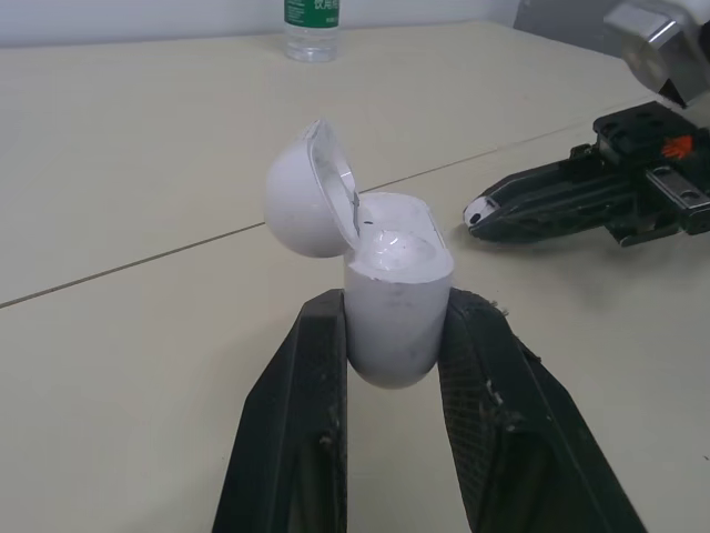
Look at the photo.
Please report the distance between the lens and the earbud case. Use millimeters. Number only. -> 76
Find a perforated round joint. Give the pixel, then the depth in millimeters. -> Perforated round joint not found
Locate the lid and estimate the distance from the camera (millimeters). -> 305,193, 75 millimeters
